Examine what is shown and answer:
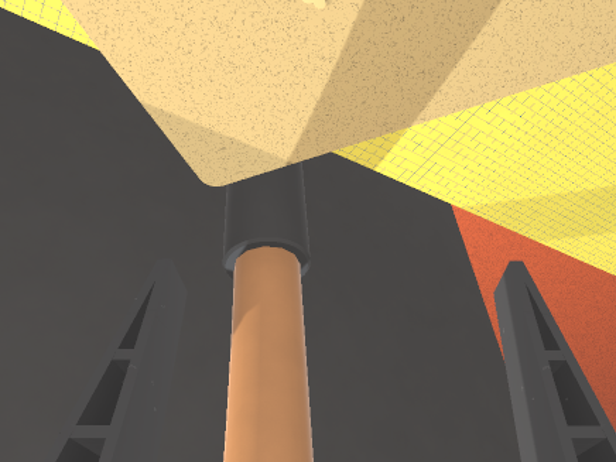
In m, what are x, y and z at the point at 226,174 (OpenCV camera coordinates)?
(-0.071, -0.050, 0.450)

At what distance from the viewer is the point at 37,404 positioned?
0.47 metres

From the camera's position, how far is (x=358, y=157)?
44.6 centimetres

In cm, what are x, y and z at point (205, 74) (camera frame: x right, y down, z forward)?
(-7.4, -11.4, 37.2)

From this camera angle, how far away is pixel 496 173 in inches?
18.58

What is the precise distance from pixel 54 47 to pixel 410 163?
57.7 cm

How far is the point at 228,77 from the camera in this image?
374mm

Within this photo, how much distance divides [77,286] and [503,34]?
18.84 inches

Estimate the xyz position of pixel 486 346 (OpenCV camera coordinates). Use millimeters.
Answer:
(318, 205, 873)

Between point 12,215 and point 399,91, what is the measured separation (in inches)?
17.05

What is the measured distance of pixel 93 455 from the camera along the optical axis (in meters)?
0.11

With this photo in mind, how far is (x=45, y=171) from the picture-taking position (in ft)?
2.03

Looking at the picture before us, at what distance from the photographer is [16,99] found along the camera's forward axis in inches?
25.87

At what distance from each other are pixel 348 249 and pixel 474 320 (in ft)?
0.92

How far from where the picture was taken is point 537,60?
37.5 cm

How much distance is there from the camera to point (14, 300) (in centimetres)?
51.4
